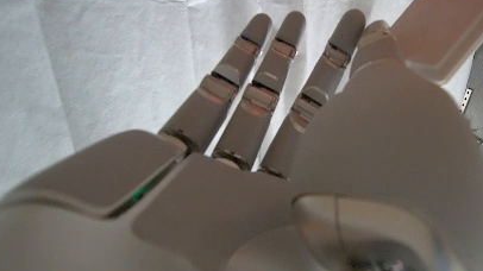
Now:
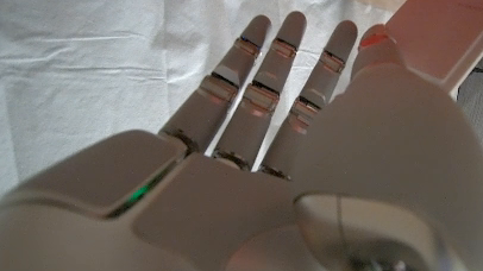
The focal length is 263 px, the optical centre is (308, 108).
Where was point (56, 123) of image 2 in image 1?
[87, 41]
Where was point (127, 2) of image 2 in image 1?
out of view
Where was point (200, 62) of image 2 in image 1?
out of view
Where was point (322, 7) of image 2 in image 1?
out of view
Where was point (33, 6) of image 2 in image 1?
out of view
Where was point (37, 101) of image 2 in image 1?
[67, 19]
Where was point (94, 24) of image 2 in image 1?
out of view
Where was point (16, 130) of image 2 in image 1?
[51, 47]
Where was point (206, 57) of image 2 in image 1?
out of view
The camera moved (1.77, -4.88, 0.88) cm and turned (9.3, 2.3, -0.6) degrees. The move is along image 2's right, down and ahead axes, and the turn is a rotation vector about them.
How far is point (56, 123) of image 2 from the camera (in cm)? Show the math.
Same point in image 1: (87, 41)
Lens distortion: small, but non-square pixels can throw off triangulation
Depth by eye ≈ 36.0 cm
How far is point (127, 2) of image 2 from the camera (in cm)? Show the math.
Same point in image 1: out of view, so can't triangulate
Depth by eye ≈ 38.1 cm
